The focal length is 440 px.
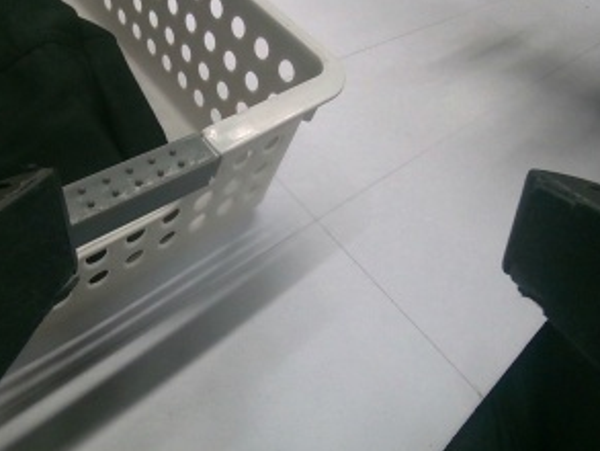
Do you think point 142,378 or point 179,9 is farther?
point 179,9

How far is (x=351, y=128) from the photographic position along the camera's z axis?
0.893ft

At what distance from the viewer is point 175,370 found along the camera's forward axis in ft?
0.528

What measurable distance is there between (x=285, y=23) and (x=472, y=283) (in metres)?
0.153

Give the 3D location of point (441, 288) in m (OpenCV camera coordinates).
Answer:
(0.068, 0.030, 0.223)

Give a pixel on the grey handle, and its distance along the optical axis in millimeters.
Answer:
(142, 185), 104 millimeters

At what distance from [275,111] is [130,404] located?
0.111 meters

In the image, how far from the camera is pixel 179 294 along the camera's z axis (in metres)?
0.179

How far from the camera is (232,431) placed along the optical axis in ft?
0.511

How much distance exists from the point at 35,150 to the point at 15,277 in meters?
0.131

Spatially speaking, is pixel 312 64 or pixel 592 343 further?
pixel 312 64

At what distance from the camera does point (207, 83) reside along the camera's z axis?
0.667 feet

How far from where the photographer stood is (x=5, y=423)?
0.134 m

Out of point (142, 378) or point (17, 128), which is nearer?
point (142, 378)

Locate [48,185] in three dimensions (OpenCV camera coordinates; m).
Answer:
(-0.043, -0.007, 0.071)

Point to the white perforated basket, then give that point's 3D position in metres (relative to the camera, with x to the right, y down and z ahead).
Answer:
[273,76], at (-0.011, -0.058, 0.174)

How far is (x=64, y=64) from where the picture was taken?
0.195m

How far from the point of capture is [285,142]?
0.571 feet

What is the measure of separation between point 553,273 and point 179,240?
0.132m
